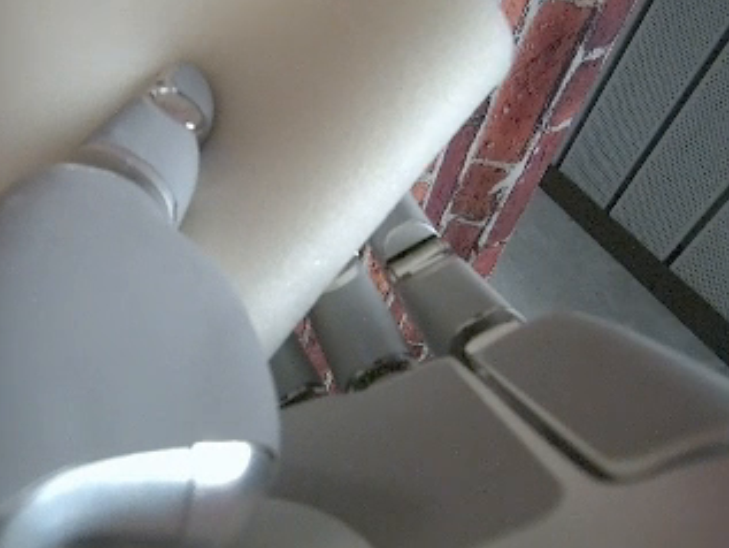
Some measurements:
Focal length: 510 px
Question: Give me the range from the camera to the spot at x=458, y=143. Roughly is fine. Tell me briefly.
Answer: Looks like 0.7 m.

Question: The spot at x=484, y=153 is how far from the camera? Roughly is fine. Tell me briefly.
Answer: I'd say 0.8 m.

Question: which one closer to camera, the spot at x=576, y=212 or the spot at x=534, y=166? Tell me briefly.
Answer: The spot at x=534, y=166 is nearer the lens.

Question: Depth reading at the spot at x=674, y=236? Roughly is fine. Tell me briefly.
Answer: About 1.5 m.

